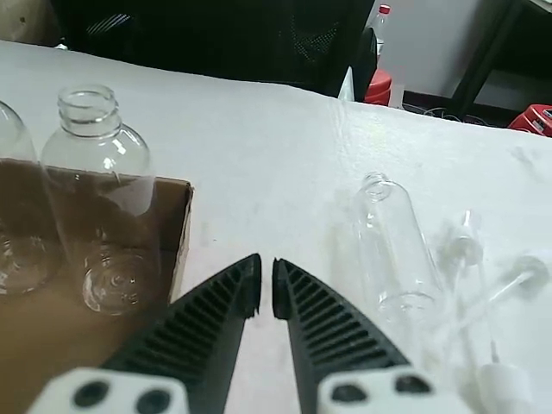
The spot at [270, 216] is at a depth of 0.271 m.
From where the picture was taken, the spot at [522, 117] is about 1.301 m away.
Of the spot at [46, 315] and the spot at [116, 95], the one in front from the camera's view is the spot at [46, 315].
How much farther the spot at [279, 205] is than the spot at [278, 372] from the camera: 0.086 m.
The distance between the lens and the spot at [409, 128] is 0.398 m.
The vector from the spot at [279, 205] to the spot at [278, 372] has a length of 0.120 m.
